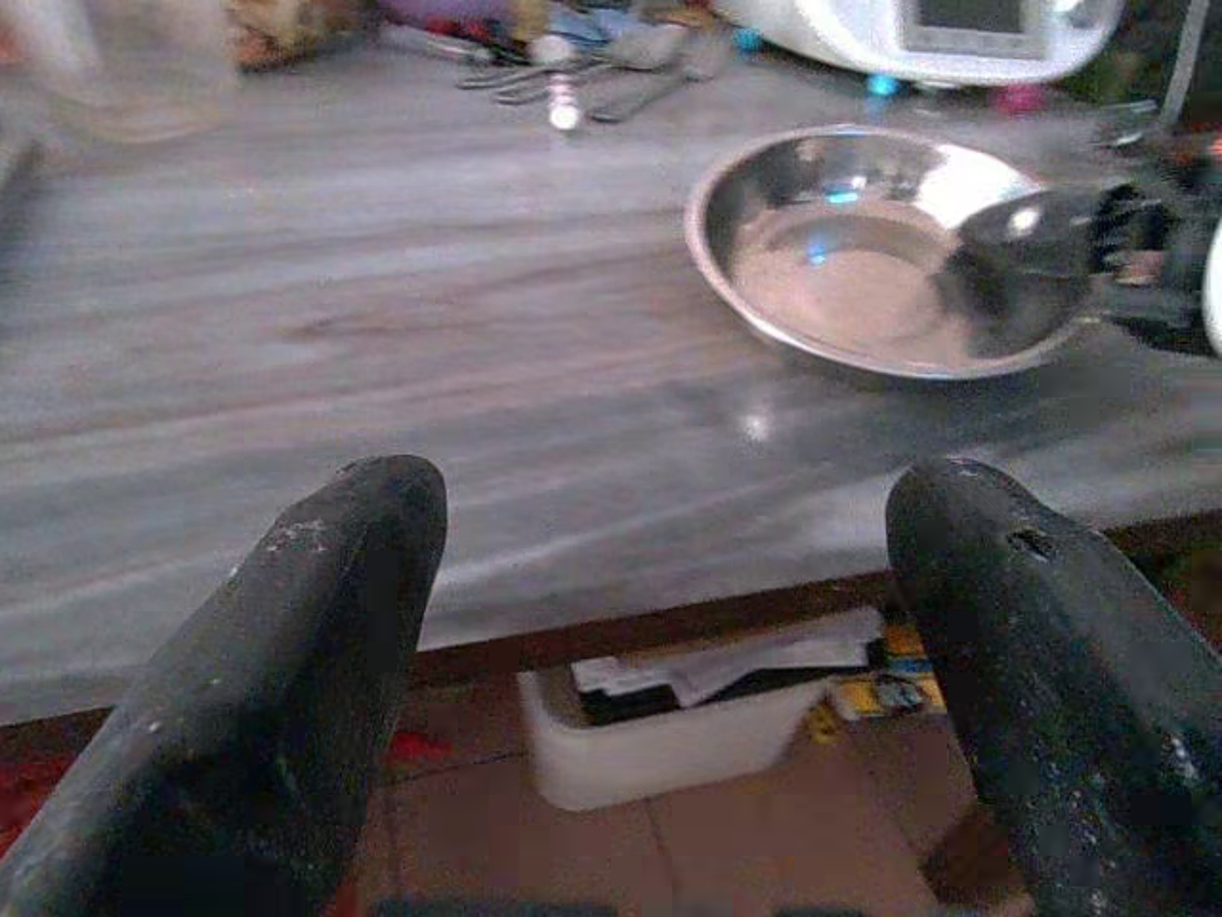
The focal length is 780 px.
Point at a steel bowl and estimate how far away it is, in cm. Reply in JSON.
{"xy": [821, 230], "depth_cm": 33.6}
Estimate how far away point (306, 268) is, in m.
0.283
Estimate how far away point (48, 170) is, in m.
0.322
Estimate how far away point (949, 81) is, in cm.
53.1
